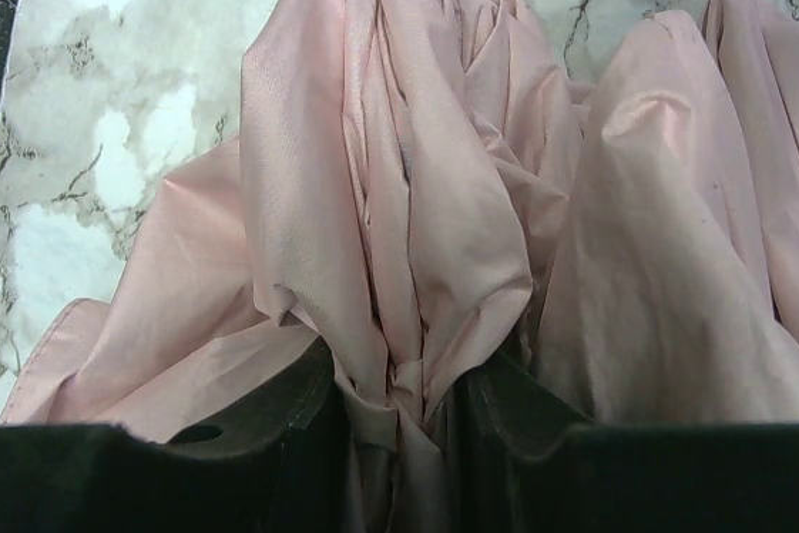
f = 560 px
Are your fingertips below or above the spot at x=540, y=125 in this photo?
below
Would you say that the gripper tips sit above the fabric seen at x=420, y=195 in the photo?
no
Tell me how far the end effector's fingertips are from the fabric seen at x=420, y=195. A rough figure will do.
6 cm
